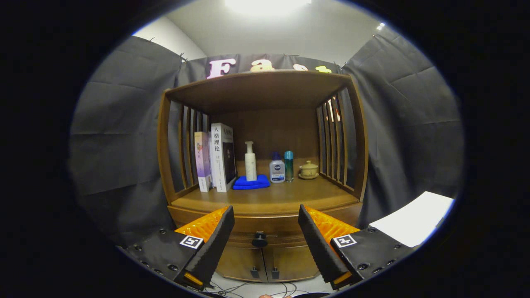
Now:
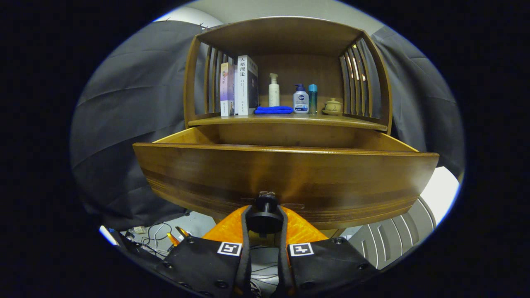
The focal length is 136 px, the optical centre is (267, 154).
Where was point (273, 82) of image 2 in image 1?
[249, 151]
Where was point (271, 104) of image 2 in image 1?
[248, 176]
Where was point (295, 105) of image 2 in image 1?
[271, 175]
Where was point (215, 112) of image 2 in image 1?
[194, 185]
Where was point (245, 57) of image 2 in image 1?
[219, 125]
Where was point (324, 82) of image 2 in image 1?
[300, 140]
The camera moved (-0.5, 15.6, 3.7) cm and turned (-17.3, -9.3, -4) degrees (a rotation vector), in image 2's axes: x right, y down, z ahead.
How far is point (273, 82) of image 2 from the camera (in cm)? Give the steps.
Same point in image 1: (249, 151)
Lens distortion: too large to triangulate
Depth ≈ 48.1 cm
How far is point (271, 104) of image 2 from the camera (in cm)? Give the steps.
Same point in image 1: (248, 176)
Lens distortion: too large to triangulate
Depth ≈ 51.3 cm
